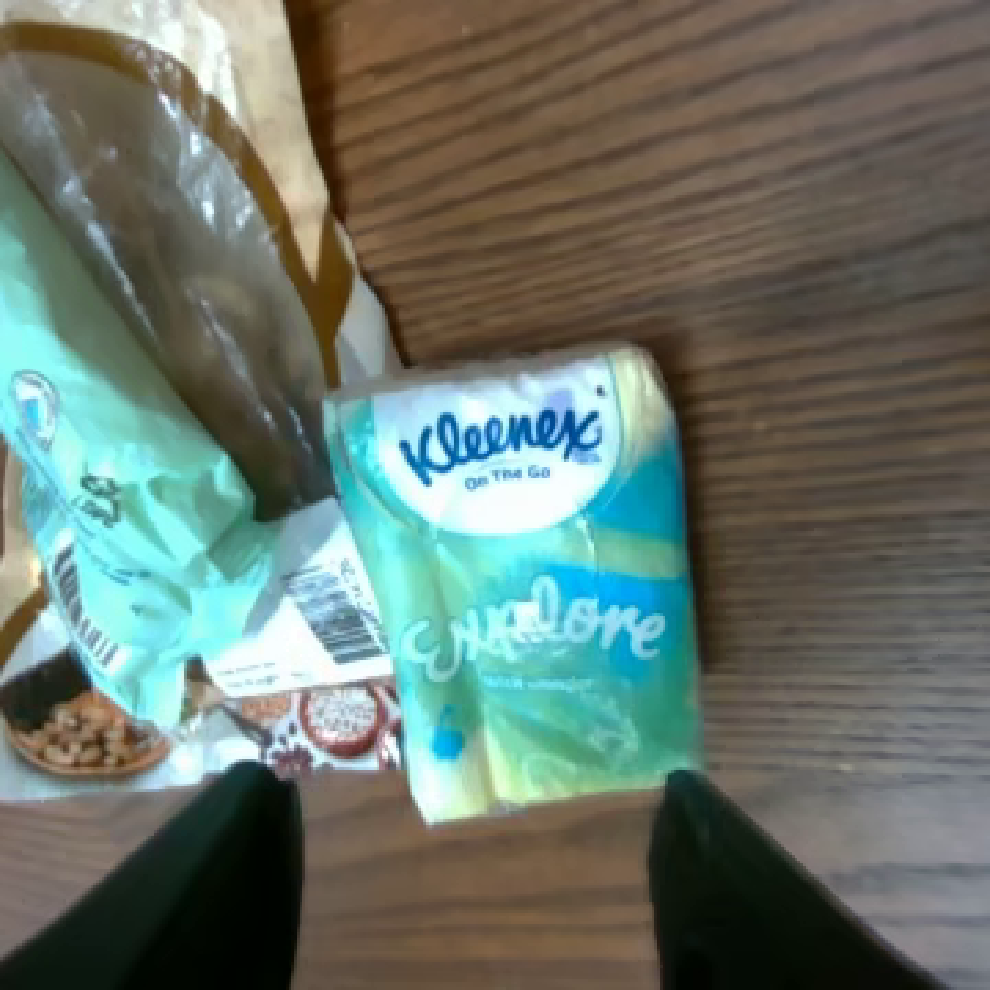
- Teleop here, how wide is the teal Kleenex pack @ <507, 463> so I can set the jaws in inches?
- 1.9 in.
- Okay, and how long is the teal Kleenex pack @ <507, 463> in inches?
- 2.8 in.
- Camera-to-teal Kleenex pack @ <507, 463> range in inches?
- 5.3 in.
